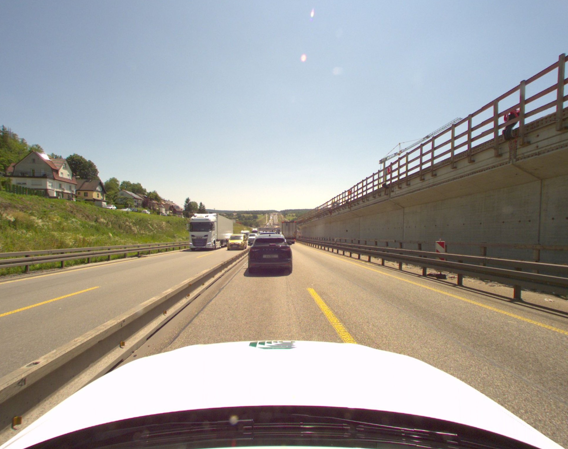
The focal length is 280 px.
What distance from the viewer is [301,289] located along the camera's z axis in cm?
788

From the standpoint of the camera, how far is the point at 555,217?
9.83 meters

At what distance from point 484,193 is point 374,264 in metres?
5.66

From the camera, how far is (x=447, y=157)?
13.9 metres

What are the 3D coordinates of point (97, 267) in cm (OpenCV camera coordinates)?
(-913, 210, 1331)

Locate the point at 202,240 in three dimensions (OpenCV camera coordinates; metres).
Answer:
(-8.74, 1.69, 29.62)

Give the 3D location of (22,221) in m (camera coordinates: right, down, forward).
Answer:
(-19.77, -0.26, 20.38)

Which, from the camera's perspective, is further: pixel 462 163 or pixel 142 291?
pixel 462 163

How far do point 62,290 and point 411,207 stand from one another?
19.0 meters

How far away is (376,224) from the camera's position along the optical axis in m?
25.7

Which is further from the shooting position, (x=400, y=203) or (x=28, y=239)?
(x=400, y=203)

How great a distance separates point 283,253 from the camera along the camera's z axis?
10.9 meters

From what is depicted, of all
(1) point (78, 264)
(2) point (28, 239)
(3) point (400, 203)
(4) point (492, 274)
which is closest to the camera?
(4) point (492, 274)

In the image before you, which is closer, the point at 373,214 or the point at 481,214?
the point at 481,214

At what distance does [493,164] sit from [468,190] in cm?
271

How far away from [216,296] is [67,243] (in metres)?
16.4

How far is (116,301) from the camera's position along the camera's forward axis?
6.36 meters

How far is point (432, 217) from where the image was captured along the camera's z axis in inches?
667

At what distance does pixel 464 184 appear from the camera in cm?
1324

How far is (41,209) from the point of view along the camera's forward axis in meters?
27.3

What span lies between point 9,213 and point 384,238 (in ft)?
94.4

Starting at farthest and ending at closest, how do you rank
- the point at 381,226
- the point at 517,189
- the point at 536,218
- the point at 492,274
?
the point at 381,226, the point at 517,189, the point at 536,218, the point at 492,274

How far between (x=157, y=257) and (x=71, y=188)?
73019 millimetres
